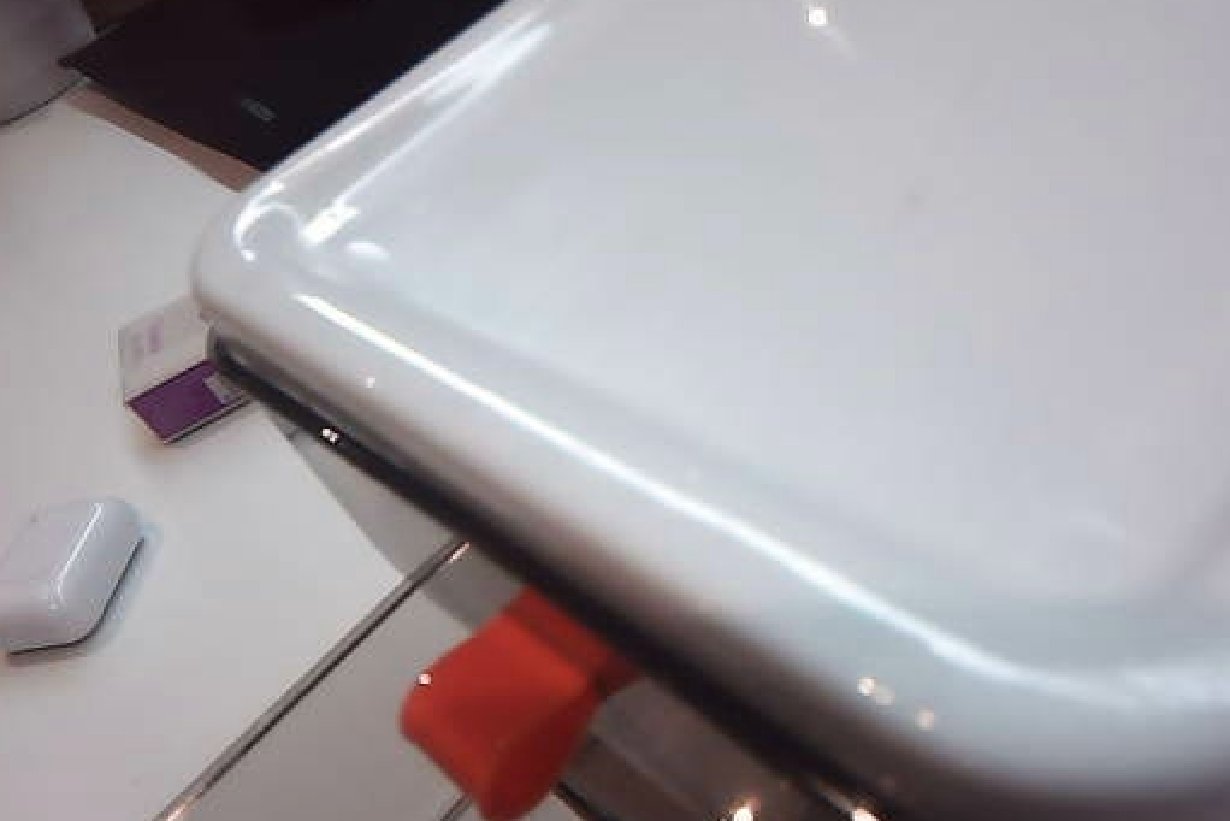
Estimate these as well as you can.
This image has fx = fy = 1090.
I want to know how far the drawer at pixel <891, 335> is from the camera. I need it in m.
0.082 metres.
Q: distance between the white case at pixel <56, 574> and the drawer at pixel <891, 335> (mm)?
330 millimetres.
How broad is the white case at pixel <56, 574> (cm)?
5.7 centimetres.
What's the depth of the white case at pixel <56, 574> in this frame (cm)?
34.2 centimetres.
